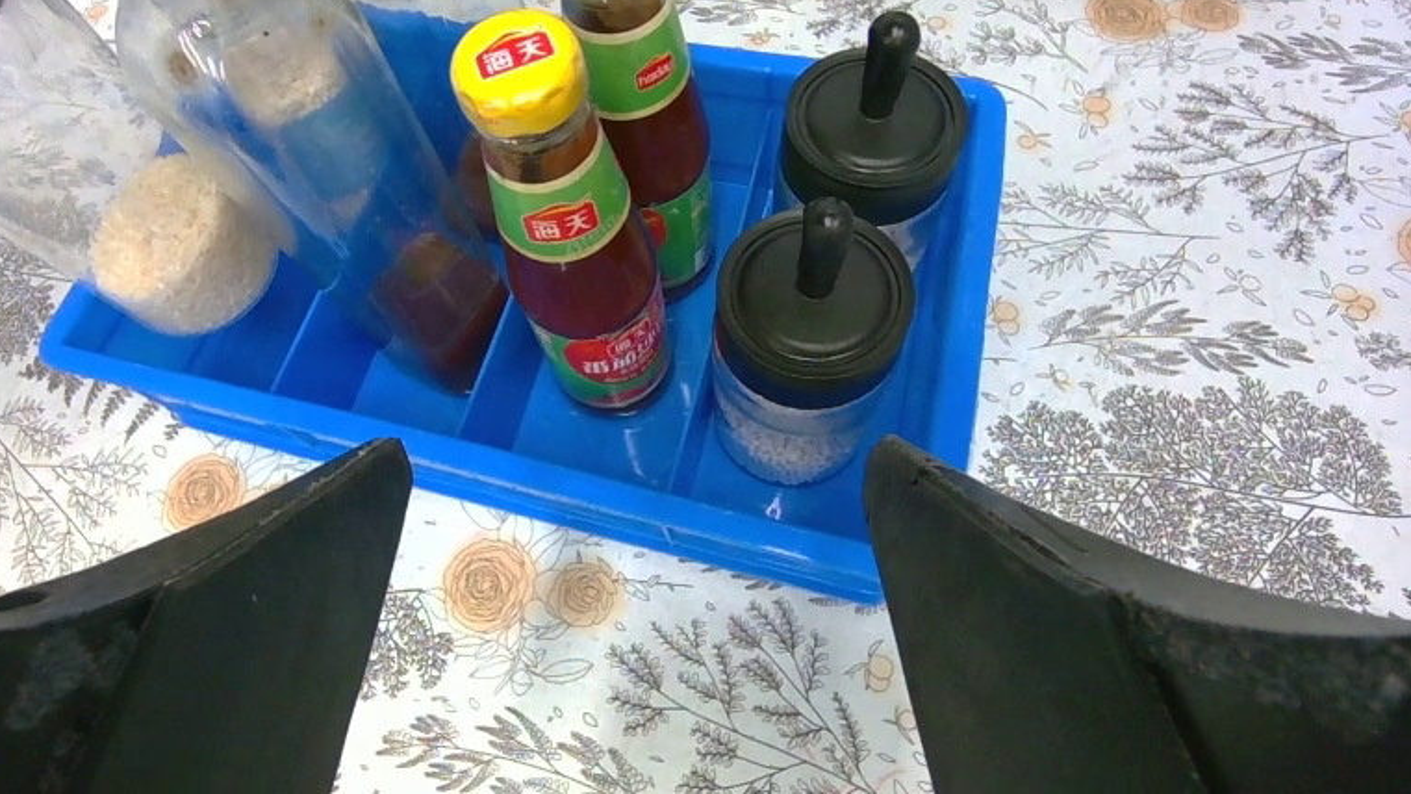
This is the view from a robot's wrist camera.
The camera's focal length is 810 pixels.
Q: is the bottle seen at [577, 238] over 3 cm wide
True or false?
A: true
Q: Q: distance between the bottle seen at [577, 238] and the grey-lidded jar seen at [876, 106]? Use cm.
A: 11.1 cm
